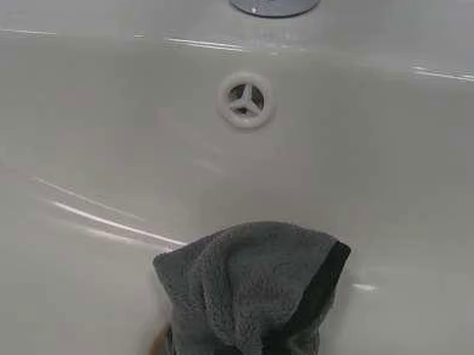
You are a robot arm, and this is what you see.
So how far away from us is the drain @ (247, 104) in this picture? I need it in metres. 0.231 m.
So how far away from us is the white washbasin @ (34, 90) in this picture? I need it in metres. 0.252 m.
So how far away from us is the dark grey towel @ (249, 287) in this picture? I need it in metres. 0.188 m.
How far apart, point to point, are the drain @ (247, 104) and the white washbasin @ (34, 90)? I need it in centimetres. 11.4 cm.
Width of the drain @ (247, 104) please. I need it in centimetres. 2.7 cm.
